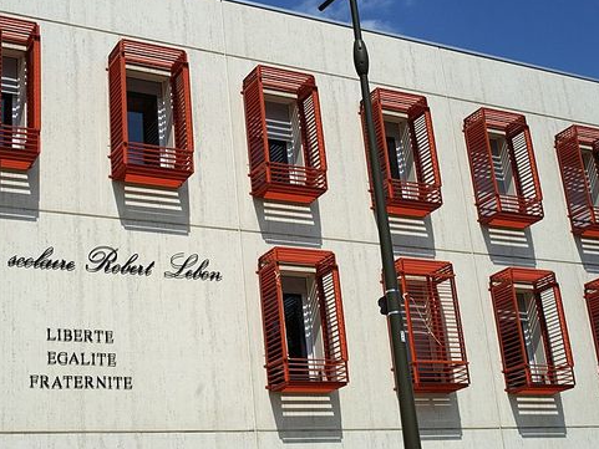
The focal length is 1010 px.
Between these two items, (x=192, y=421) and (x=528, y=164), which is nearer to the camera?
(x=192, y=421)

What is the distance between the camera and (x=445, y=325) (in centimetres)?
2292

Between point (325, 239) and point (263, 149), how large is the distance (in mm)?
2427

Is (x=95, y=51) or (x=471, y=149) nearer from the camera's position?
(x=95, y=51)

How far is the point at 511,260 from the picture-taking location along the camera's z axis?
25.0 metres

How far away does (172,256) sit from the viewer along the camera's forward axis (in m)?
20.3

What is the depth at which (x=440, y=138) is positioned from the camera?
25.3m

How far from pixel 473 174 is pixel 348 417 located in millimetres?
7437

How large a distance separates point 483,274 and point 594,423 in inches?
177

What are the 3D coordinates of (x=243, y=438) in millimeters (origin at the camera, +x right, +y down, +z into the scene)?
(-1099, 4199, 19691)

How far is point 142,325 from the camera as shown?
19427mm

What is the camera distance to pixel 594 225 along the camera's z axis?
25964mm

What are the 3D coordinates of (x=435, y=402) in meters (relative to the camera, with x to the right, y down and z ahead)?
(3.01, 3.95, 22.27)

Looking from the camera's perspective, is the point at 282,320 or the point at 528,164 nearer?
the point at 282,320

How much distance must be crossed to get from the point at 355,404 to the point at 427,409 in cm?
187

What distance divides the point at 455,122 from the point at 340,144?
3757mm

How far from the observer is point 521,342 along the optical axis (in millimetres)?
23260

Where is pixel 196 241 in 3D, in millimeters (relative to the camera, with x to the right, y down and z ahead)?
(-2137, 361, 20796)

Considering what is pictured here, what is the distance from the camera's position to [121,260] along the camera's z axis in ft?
64.6

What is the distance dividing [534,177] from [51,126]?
1213 centimetres

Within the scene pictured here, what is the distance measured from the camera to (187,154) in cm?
2057
